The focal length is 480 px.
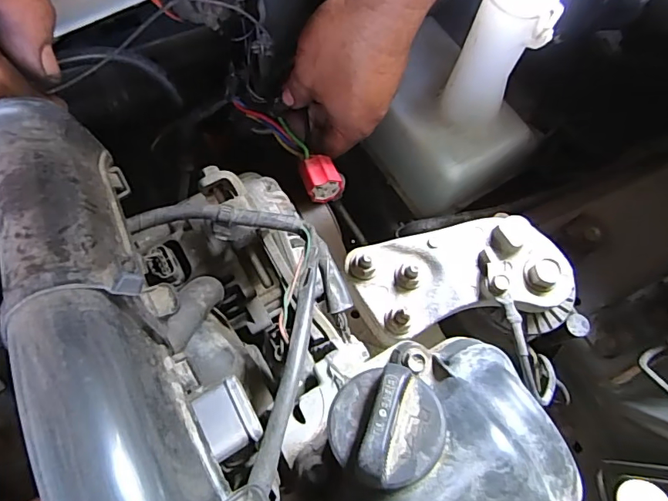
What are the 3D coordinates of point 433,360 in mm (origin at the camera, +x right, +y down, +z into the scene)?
(52, 58, 253)

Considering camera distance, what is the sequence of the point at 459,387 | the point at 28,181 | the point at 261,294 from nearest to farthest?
1. the point at 28,181
2. the point at 459,387
3. the point at 261,294

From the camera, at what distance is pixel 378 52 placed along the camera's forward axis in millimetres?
317

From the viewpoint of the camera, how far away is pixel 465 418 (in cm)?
22.0

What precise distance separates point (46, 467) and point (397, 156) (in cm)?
37.4

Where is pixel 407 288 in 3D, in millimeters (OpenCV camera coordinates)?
(49, 25, 318)

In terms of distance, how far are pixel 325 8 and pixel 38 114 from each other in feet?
0.649

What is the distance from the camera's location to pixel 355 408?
0.663 feet

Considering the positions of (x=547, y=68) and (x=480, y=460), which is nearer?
(x=480, y=460)

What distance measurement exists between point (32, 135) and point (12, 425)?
135mm

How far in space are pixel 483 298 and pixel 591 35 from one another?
260 mm

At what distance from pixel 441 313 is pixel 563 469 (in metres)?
0.114

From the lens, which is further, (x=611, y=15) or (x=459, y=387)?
(x=611, y=15)

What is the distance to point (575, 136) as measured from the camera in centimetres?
44.1

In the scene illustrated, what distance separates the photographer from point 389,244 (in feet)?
1.076

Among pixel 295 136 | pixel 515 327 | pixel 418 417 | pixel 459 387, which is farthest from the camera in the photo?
pixel 295 136

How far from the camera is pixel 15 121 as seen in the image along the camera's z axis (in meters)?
0.190

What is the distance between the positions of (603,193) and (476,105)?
5.22 inches

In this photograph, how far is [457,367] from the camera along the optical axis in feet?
0.803

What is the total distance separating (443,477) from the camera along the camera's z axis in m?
0.204

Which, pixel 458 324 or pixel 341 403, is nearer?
pixel 341 403

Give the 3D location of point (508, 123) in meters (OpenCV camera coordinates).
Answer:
(0.145, -0.105, 0.399)

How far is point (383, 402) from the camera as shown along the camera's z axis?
0.615ft
